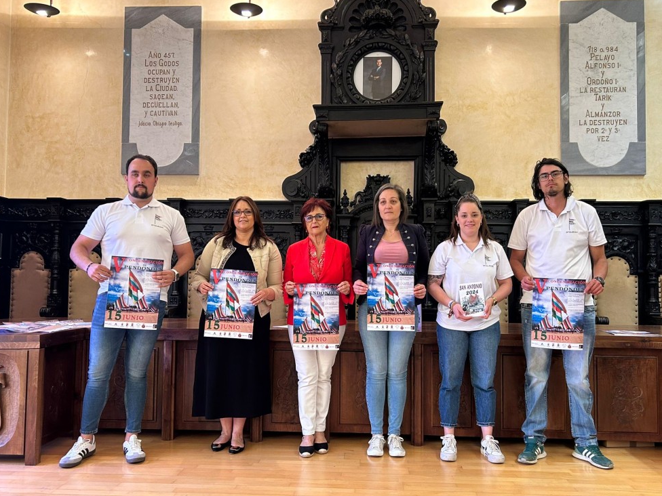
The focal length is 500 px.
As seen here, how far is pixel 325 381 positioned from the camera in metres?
2.75

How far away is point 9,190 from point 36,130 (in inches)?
26.4

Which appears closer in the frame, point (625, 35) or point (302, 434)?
point (302, 434)

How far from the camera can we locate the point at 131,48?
16.5ft

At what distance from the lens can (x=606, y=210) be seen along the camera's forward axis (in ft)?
14.9

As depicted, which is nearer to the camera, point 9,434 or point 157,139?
point 9,434

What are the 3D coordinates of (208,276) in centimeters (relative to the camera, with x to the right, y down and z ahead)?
(-70, 16, 284)

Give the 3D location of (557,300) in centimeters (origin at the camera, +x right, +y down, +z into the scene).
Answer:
(119, 28, 259)

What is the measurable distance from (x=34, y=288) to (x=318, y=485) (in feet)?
12.4

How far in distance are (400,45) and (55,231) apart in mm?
3694

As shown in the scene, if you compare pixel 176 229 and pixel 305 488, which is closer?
pixel 305 488

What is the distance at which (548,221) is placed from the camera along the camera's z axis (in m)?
2.74

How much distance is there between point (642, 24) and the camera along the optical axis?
4.68 m

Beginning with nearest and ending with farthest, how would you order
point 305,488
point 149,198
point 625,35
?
point 305,488
point 149,198
point 625,35

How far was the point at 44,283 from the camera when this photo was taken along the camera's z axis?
4.84m

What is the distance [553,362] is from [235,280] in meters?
1.95

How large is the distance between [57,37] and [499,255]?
16.2ft

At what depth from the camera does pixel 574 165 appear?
15.4ft

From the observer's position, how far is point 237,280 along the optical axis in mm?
2682

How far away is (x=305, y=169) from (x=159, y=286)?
240cm

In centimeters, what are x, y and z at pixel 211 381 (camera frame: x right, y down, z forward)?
(-65, 73, 273)

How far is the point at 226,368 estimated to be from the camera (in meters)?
2.77

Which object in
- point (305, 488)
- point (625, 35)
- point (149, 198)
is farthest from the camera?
point (625, 35)
